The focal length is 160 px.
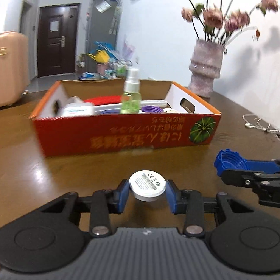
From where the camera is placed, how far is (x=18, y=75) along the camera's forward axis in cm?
36.4

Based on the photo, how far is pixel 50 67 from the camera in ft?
12.410

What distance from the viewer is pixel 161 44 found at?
1.296 metres

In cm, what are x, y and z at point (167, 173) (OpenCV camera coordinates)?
(4.2, 5.2, 24.1)

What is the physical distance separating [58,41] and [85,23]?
0.909 metres

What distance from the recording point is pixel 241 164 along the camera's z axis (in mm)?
184

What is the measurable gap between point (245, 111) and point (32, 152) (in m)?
0.747

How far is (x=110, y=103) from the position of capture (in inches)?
14.51

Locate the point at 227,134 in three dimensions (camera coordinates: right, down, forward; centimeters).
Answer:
(22.8, -1.6, 37.5)

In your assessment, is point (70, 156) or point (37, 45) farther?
point (37, 45)

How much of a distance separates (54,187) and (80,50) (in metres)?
4.803

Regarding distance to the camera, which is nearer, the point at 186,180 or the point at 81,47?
the point at 186,180

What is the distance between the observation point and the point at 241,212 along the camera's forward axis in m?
0.073

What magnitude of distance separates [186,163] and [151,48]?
61.07 inches

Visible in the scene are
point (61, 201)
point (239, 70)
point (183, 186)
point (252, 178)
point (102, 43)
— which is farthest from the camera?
point (102, 43)

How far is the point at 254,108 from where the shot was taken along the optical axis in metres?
0.589

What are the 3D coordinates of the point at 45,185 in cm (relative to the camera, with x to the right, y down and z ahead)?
(-13.3, 6.2, 19.1)

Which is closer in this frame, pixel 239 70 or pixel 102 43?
pixel 239 70

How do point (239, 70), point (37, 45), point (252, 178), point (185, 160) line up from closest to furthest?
point (252, 178)
point (185, 160)
point (239, 70)
point (37, 45)

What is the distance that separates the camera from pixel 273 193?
0.094 m

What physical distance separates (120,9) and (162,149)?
3.114 m

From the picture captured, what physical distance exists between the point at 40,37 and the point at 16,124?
15.457 feet

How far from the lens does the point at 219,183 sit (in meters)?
0.230
